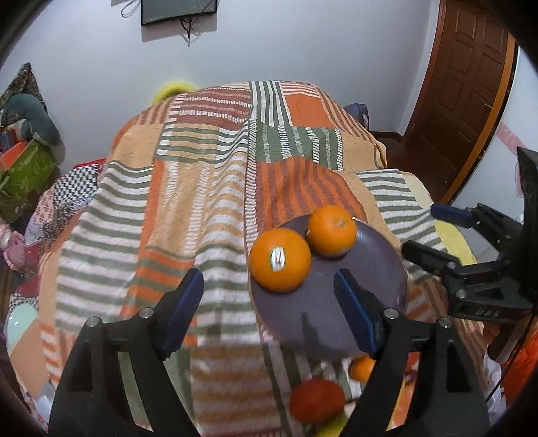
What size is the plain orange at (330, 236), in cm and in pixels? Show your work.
Actual size ≈ 6.6 cm
Edges: (326, 258), (337, 205)
Size in the image = √((337 - 326)² + (258 - 205)²) = 54 px
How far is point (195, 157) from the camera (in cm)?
36.1
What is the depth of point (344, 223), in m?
0.234
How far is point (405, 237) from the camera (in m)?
0.269
